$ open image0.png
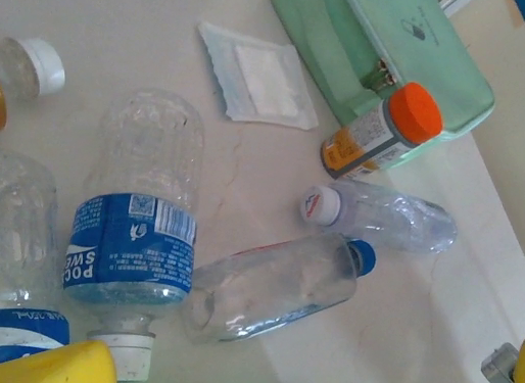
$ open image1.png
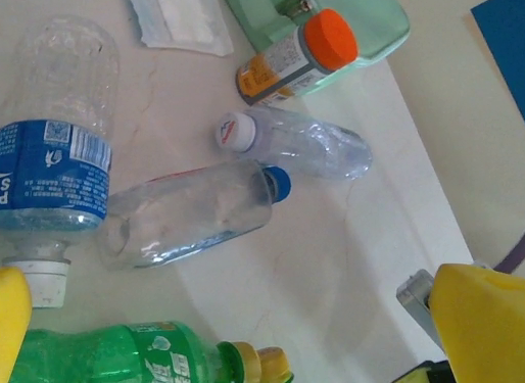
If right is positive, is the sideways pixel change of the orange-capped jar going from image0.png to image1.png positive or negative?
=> Negative.
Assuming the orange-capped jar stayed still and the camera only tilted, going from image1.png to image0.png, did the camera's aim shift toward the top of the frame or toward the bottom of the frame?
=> Toward the top of the frame.
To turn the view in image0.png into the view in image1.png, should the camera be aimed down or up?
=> Down.
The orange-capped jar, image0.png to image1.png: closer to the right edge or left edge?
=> Left edge.
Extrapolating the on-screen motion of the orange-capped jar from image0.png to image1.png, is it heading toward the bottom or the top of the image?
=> The top.
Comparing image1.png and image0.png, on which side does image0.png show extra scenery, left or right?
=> Left.
